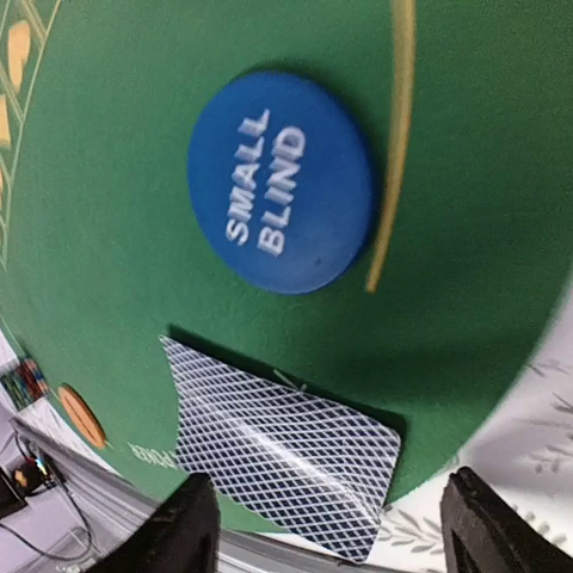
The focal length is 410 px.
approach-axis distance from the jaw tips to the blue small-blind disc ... 2.0 centimeters
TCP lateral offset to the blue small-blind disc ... Left: 1.1 centimeters
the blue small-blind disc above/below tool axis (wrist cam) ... Up: 7.6 centimeters
